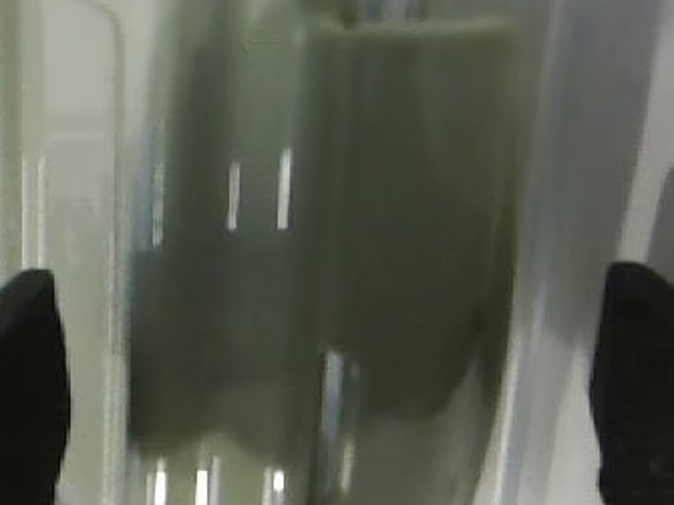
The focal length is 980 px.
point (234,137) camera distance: 10 cm
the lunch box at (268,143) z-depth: 10 cm
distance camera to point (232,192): 10 cm
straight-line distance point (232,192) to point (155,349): 2 cm
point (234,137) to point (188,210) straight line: 1 cm
